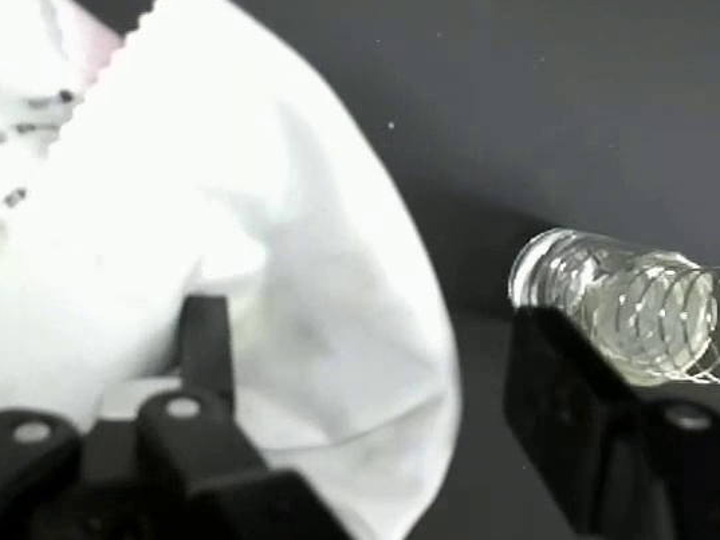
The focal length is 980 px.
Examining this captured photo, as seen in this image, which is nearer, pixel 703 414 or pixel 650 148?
pixel 703 414

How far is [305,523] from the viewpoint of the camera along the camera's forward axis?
96mm

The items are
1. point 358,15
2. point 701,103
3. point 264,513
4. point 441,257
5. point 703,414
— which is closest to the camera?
point 264,513

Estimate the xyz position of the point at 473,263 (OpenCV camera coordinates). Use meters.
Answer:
(0.050, -0.003, 0.460)

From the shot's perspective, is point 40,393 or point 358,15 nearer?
point 40,393

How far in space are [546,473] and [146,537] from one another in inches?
2.67

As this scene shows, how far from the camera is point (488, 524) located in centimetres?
50.0

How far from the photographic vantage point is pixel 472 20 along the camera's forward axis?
16.95 inches

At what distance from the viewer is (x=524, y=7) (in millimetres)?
439

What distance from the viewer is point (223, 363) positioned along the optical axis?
14.2cm

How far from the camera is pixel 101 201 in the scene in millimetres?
156

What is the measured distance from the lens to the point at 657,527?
0.342ft

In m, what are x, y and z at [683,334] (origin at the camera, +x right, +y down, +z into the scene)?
(0.118, 0.024, 0.393)

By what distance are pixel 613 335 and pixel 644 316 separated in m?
0.017

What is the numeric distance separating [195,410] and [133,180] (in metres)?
0.049

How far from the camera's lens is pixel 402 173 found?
0.435 metres

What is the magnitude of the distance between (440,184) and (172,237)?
29.5 cm
